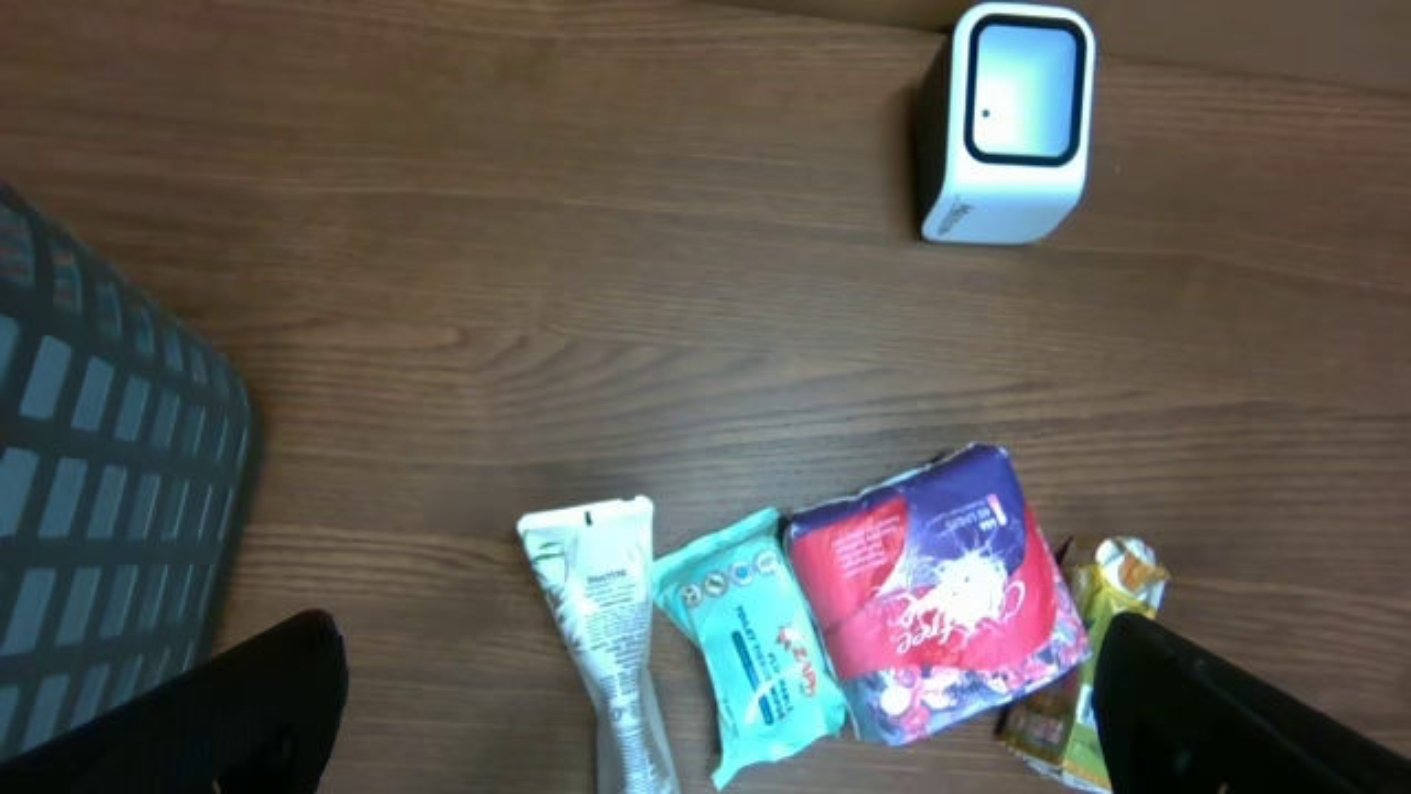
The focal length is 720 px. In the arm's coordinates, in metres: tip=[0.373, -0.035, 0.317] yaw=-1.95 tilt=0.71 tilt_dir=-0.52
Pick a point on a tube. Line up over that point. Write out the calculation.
Tube: pixel (585, 541)
Spot straight below the gripper: (636, 596)
Gap right in the image ≈ -0.027 m
Gap up in the image ≈ 0.028 m
Image right, in the arm's axes = (cos(yaw), sin(yaw)) = (cos(-1.95), sin(-1.95)) = (-0.370, -0.929)
Image up, in the arm's axes = (-sin(yaw), cos(yaw)) = (0.929, -0.370)
Move = gap right × image right + gap up × image up = -0.027 × (-0.370, -0.929) + 0.028 × (0.929, -0.370) = (0.036, 0.015) m
New position = tip + move = (0.373, -0.035) + (0.036, 0.015) = (0.409, -0.020) m
Length of the move = √(0.036² + 0.015²) = 0.039 m
Already lined up (within 0.02 m)? 0.039 ≥ 0.02, so no
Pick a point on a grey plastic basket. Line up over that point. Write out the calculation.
Grey plastic basket: pixel (124, 400)
Spot straight below the gripper: (636, 596)
Gap right in the image ≈ -0.202 m
Gap up in the image ≈ 0.072 m
Image right, in the arm's axes = (cos(yaw), sin(yaw)) = (cos(-1.95), sin(-1.95)) = (-0.370, -0.929)
Image up, in the arm's axes = (-sin(yaw), cos(yaw)) = (0.929, -0.370)
Move = gap right × image right + gap up × image up = -0.202 × (-0.370, -0.929) + 0.072 × (0.929, -0.370) = (0.142, 0.161) m
New position = tip + move = (0.373, -0.035) + (0.142, 0.161) = (0.515, 0.126) m
Length of the move = √(0.142² + 0.161²) = 0.215 m
Already lined up (within 0.02 m)? 0.215 ≥ 0.02, so no
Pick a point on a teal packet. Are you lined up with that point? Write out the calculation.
Teal packet: pixel (733, 603)
Spot straight below the gripper: (636, 596)
Gap right in the image ≈ 0.052 m
Gap up in the image ≈ -0.003 m
Image right, in the arm's axes = (cos(yaw), sin(yaw)) = (cos(-1.95), sin(-1.95)) = (-0.370, -0.929)
Image up, in the arm's axes = (-sin(yaw), cos(yaw)) = (0.929, -0.370)
Move = gap right × image right + gap up × image up = 0.052 × (-0.370, -0.929) + (-0.003) × (0.929, -0.370) = (-0.022, -0.047) m
New position = tip + move = (0.373, -0.035) + (-0.022, -0.047) = (0.351, -0.082) m
Length of the move = √((-0.022)² + (-0.047)²) = 0.052 m
Lined up (within 0.02 m)? 0.052 ≥ 0.02, so no
